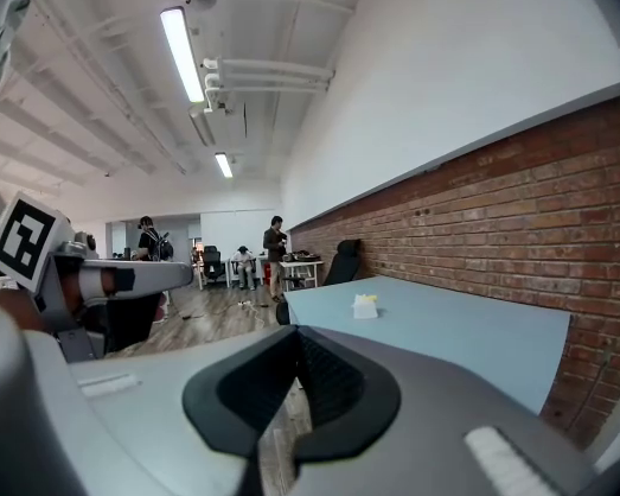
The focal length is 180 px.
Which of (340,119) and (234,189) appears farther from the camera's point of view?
(234,189)

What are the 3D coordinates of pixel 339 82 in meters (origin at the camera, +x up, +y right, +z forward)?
(1.597, 0.315, 1.338)

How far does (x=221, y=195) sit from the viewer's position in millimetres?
4685

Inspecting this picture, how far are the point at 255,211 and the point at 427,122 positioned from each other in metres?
4.76

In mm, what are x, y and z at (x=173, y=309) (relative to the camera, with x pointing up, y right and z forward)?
(-1207, -2571, 2812)

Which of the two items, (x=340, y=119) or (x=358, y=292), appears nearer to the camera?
(x=358, y=292)

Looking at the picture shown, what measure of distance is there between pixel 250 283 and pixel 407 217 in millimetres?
3915

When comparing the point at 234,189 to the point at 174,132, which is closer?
the point at 174,132

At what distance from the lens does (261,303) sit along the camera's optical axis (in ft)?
10.53

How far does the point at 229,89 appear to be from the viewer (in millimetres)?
1366

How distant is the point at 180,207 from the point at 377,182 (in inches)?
210.68

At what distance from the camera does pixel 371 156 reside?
1.16 metres

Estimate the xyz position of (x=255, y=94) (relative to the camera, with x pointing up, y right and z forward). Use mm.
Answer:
(2152, -741, 1944)

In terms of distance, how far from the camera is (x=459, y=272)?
30.64 inches

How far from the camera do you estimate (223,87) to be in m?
1.33

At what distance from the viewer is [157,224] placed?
4.51 metres

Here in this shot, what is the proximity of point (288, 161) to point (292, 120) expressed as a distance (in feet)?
4.47

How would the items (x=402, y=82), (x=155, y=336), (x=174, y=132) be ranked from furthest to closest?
(x=174, y=132) → (x=155, y=336) → (x=402, y=82)

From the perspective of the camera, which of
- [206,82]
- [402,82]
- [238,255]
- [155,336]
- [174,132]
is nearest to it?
[402,82]

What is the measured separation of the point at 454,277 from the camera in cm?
80.6

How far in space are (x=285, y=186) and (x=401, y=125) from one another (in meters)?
4.05

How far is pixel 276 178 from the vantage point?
5133 mm

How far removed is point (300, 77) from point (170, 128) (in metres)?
2.85
